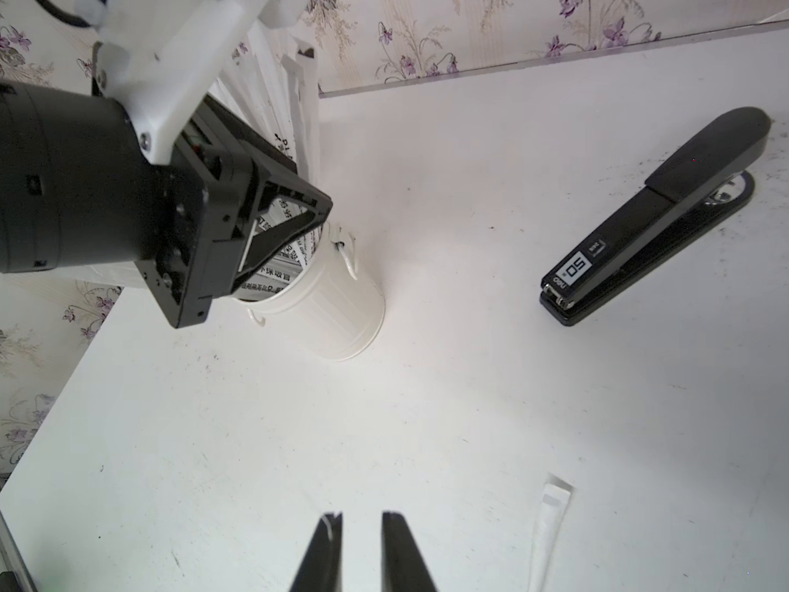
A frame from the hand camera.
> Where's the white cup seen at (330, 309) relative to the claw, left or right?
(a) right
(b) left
b
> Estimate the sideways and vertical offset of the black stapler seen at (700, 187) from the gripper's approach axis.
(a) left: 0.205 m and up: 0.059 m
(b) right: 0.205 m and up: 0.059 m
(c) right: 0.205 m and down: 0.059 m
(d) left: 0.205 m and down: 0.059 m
b
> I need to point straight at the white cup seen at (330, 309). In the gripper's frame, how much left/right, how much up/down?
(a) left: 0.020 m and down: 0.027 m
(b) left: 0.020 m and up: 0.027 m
a
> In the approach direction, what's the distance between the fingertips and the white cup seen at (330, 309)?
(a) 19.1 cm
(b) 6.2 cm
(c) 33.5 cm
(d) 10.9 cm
a
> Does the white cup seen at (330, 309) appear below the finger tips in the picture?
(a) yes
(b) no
b
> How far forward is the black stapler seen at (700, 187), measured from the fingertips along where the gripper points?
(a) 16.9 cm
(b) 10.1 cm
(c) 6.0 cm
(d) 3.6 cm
a
